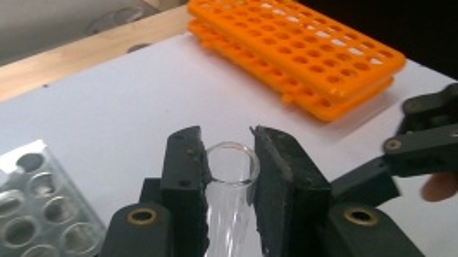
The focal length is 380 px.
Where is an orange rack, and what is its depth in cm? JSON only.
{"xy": [312, 57], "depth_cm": 39.0}
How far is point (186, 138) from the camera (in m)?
0.103
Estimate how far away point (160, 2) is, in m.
2.070
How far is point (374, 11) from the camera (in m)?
1.069
